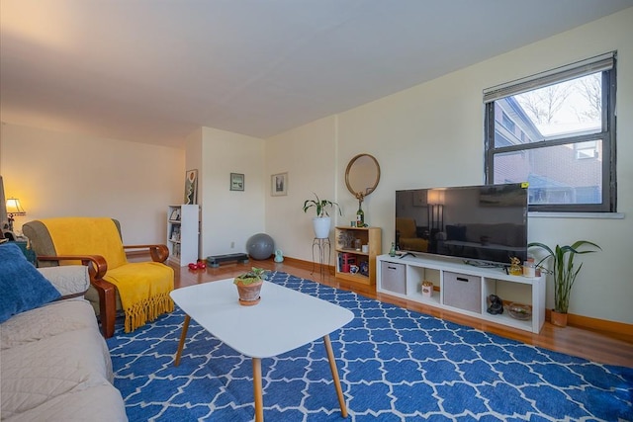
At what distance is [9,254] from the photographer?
1412 mm

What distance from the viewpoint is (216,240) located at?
15.8 ft

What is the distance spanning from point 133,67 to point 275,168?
2.82 metres

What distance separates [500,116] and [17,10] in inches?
162

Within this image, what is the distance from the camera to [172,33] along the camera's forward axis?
2.21m

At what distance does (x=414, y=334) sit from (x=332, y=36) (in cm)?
254

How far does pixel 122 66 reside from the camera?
2701 millimetres

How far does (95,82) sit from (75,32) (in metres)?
1.03

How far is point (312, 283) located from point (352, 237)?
0.91m

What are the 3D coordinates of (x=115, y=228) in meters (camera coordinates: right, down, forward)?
(-2.04, 0.18, 2.70)

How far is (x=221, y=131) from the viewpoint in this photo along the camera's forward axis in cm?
487

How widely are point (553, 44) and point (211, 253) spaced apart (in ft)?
16.8

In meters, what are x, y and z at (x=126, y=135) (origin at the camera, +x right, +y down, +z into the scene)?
(-3.77, -1.49, 5.27)

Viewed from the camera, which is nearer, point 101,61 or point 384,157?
point 101,61

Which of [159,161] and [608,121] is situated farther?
[159,161]

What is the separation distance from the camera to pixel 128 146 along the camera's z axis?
566cm

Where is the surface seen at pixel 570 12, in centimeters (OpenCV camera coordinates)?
(192, -151, 202)

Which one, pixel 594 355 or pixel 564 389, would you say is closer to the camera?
pixel 564 389

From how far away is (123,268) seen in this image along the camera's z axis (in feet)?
7.91

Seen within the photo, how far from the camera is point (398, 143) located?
3395 mm

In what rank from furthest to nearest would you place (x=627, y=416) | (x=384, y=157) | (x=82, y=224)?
(x=384, y=157), (x=82, y=224), (x=627, y=416)

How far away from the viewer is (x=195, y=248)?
4605 millimetres

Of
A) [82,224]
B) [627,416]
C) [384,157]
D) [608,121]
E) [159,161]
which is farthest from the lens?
[159,161]
